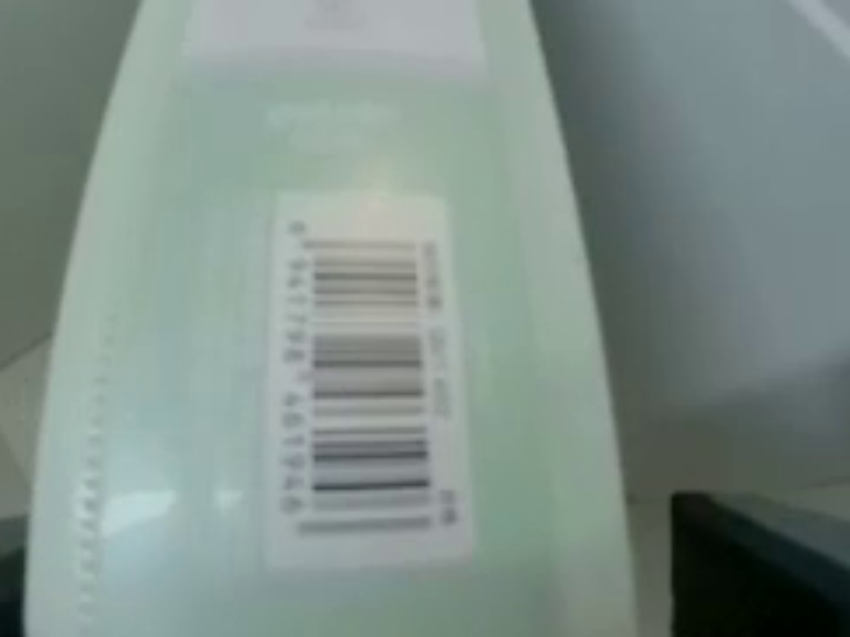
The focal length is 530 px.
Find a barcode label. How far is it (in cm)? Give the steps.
Position in the image: (397, 505)
Opposite edges: (370, 197), (370, 565)
Apparent span = 565 − 197 = 368 px
Physical span ≈ 3.7 cm
Distance from the camera = focal length × physical span / apparent span = 530 × 3.7 / 368 = 5.3 cm
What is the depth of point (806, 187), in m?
0.128
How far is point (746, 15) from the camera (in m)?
0.117
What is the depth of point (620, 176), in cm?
17.7
